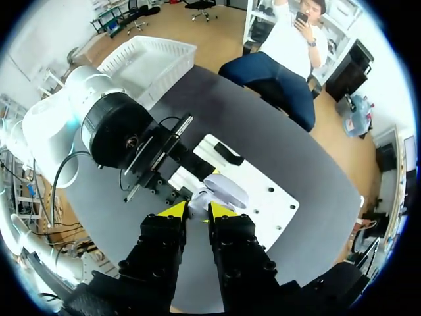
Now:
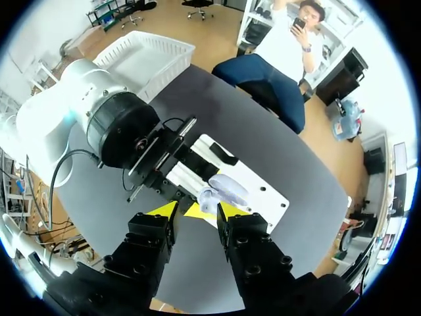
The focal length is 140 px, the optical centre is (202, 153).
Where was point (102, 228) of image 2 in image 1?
[109, 229]
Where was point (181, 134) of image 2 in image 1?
[176, 133]
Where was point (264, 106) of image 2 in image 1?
[274, 105]
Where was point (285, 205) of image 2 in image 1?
[295, 207]
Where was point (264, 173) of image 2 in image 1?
[272, 173]
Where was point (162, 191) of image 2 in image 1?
[156, 191]
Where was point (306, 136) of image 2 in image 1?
[317, 134]
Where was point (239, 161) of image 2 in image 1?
[245, 161]
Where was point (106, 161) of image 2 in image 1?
[98, 160]
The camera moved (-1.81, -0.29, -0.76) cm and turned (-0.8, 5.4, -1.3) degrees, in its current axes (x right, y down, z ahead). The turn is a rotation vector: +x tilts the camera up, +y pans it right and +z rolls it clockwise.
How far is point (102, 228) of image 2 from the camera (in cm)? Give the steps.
Same point in image 1: (109, 229)
Lens distortion: too large to triangulate
Depth by eye ≈ 27.4 cm
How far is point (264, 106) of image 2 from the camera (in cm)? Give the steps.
Same point in image 1: (274, 105)
Lens distortion: too large to triangulate
Depth by eye ≈ 78.2 cm
